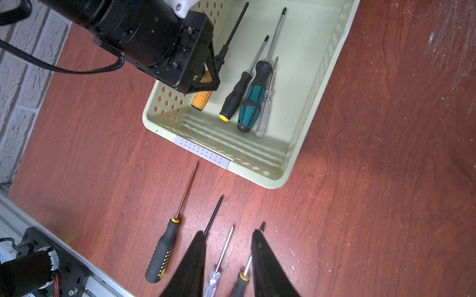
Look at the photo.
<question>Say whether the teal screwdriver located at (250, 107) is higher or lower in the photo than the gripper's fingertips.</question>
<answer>higher</answer>
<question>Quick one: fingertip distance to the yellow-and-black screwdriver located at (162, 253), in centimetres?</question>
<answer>23.1 centimetres</answer>
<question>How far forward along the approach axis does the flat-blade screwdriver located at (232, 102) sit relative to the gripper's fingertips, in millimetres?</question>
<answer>204 millimetres</answer>
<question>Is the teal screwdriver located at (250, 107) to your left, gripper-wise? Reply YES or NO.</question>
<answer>NO</answer>
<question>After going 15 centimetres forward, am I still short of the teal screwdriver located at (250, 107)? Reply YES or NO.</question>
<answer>YES</answer>
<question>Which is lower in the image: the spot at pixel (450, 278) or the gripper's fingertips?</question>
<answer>the spot at pixel (450, 278)</answer>
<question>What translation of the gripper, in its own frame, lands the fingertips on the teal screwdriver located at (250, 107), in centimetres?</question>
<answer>right: 3.3 centimetres / up: 2.1 centimetres / forward: 18.5 centimetres</answer>
